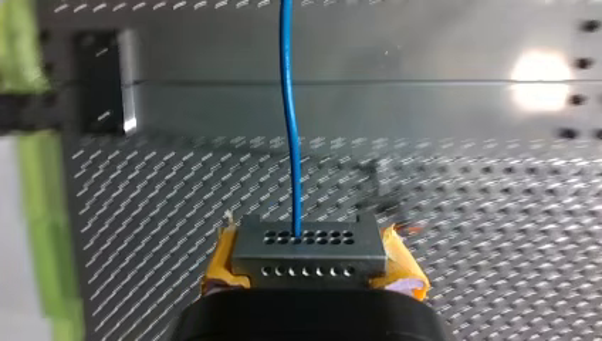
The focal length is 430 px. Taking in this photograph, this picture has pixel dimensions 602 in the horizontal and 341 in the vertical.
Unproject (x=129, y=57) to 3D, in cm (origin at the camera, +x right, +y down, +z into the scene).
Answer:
(-16.7, -12.1, 41.5)

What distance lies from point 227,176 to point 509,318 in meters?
0.32

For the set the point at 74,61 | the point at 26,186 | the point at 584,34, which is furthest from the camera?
the point at 26,186

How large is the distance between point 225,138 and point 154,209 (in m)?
0.11

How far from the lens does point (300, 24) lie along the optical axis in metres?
0.39

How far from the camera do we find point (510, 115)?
1.268 ft

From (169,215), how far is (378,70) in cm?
25.8

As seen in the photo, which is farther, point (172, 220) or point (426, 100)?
point (172, 220)

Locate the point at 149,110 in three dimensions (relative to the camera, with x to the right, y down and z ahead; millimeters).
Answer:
(-152, -72, 426)

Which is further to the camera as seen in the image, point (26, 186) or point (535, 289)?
point (26, 186)

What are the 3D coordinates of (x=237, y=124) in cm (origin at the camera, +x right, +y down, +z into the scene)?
(-6.4, -5.7, 41.9)

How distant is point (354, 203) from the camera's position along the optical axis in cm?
42.5

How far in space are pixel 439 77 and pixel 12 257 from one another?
1.647 ft

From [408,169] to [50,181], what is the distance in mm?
375

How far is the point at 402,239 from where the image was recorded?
430mm

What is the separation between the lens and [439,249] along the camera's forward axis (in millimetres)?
427

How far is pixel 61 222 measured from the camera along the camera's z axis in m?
0.47

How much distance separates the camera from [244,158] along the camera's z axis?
1.402 ft

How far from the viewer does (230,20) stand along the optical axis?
395 mm

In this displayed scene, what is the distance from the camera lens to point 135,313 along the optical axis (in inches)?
19.27

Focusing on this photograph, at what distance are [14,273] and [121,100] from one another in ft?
0.83

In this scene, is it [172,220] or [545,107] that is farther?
[172,220]

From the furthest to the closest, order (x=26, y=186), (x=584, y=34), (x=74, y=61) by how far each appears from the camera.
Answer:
(x=26, y=186) > (x=74, y=61) > (x=584, y=34)
